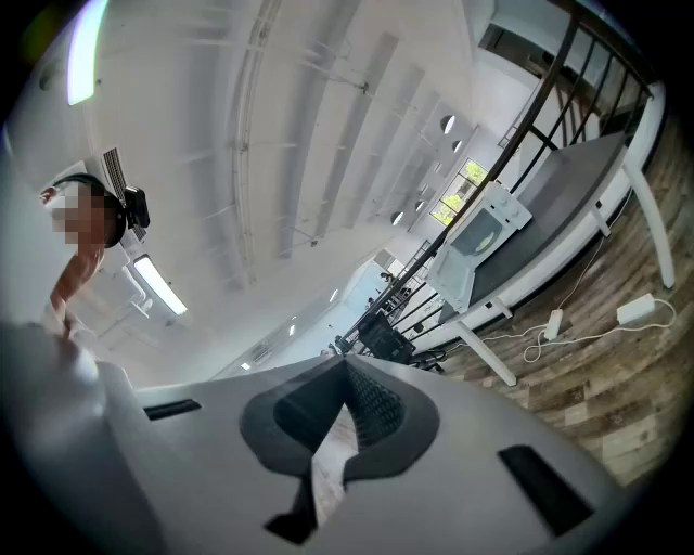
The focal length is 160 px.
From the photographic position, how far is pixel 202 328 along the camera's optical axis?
2.915 metres

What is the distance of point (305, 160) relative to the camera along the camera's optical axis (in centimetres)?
262.5

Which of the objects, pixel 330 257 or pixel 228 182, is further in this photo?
pixel 330 257

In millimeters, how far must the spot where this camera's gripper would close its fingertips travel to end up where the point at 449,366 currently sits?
2102

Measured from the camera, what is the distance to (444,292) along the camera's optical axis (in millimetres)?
671

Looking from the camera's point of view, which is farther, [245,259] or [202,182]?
[245,259]

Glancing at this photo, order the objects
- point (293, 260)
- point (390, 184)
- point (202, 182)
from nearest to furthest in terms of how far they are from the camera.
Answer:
point (202, 182) < point (293, 260) < point (390, 184)

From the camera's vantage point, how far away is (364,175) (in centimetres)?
454.5

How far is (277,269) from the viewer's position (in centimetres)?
424.9

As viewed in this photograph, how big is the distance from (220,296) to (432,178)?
8171mm

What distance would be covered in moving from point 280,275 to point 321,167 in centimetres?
289.4

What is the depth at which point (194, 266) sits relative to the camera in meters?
2.232

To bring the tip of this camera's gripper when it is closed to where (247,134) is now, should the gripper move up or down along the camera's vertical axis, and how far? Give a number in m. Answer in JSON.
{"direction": "up", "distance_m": 1.783}

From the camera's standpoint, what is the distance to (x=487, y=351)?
2.463 feet

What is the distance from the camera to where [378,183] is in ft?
16.821

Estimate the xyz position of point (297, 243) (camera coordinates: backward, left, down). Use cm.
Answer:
(-443.8, 132.4, -86.2)

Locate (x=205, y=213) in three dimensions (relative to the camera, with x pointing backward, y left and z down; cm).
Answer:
(-190.4, 205.3, -90.2)

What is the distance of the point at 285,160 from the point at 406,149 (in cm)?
422.0

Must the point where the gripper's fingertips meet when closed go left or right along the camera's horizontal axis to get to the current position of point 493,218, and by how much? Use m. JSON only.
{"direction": "right", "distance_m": 0.815}

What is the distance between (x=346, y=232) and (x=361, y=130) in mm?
3300

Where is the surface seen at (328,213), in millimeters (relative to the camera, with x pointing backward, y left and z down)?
(-4652, 506, -1805)

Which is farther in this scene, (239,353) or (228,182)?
(239,353)

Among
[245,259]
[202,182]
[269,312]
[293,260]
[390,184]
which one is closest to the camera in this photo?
[202,182]

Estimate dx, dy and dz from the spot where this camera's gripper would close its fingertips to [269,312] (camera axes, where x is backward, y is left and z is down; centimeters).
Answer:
(-362.5, 183.0, 88.2)

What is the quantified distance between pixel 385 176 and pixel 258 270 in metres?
4.937

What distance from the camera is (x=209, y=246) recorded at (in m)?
2.306

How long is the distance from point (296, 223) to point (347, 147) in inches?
88.06
